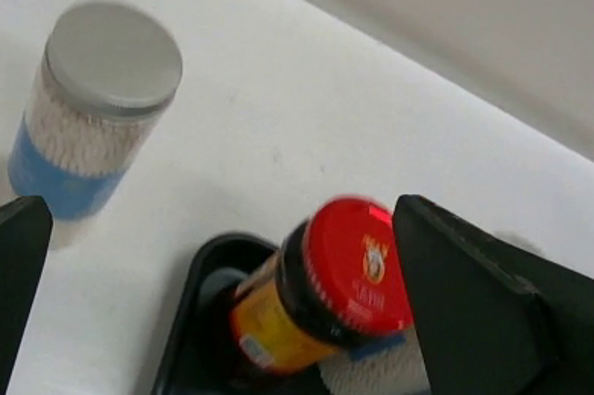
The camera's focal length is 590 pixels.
Quick one: fingertip distance to the red-capped jar at column 328, row 293?
Answer: Around 4.8 inches.
How far should I advance the hand so its fingertips are level with the silver-lidded jar at column 108, row 75?
Answer: Around 3.7 inches.
How far sideways must you move the gripper to be aligned with the silver-lidded jar at column 108, row 75?
Answer: 1.9 inches left.
